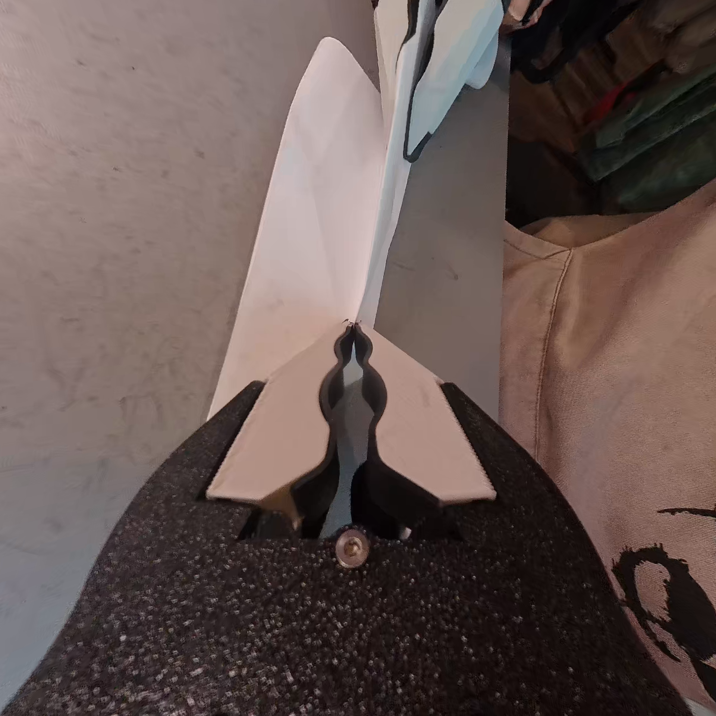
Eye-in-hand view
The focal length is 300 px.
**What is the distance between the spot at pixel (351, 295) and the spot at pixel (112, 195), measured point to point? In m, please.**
Roughly 0.104 metres.

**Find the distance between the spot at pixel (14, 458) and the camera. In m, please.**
Roughly 0.093 metres.

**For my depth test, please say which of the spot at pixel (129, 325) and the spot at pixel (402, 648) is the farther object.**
The spot at pixel (129, 325).

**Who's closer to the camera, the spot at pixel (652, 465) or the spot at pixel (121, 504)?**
The spot at pixel (121, 504).

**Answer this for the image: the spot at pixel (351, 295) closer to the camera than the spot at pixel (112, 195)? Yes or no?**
No.

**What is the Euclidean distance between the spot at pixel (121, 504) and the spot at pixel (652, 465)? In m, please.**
Roughly 0.278 metres.

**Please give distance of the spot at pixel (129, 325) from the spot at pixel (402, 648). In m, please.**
Roughly 0.125 metres.

